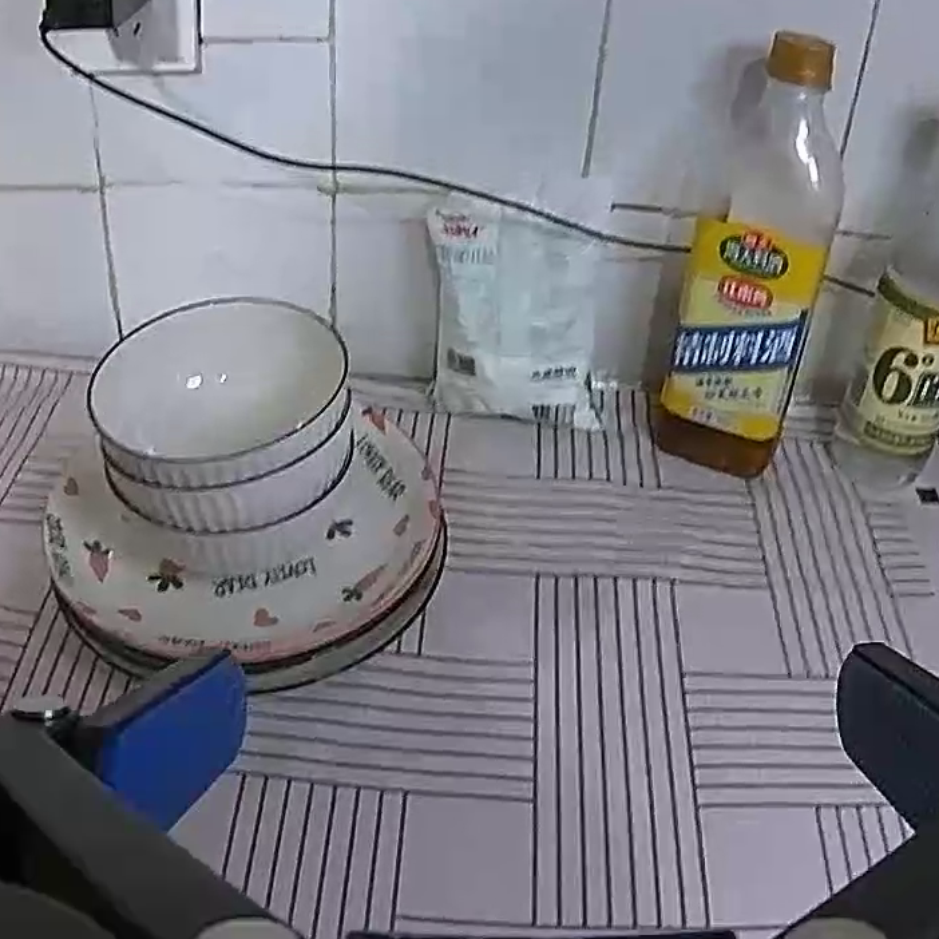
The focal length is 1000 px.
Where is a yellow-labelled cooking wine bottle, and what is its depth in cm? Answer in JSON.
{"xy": [756, 264], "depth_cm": 52.1}
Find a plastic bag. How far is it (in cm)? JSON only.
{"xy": [519, 282], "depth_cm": 56.8}
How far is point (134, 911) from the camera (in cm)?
5.9
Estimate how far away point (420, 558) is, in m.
0.463
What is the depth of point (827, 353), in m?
0.651
